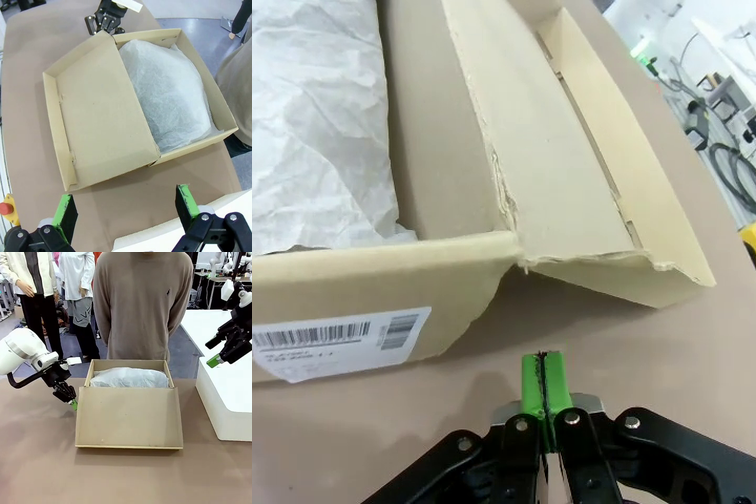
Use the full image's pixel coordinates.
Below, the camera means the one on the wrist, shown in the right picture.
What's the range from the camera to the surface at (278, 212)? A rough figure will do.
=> 8 centimetres
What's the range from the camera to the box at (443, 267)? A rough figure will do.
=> 8 centimetres
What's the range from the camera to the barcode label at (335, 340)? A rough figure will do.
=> 10 centimetres
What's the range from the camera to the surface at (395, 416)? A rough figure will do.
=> 17 centimetres
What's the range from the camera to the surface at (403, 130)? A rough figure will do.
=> 18 centimetres
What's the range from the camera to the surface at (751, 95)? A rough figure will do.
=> 84 centimetres
